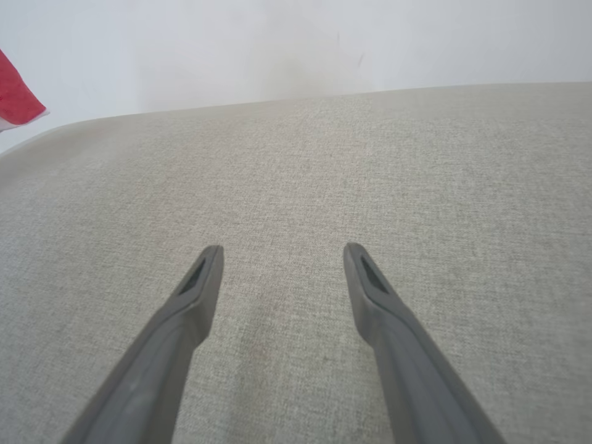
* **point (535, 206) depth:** 6.2 in
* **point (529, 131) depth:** 8.4 in
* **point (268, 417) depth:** 4.3 in
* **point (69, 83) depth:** 27.3 in
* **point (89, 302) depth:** 6.6 in
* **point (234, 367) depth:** 4.9 in
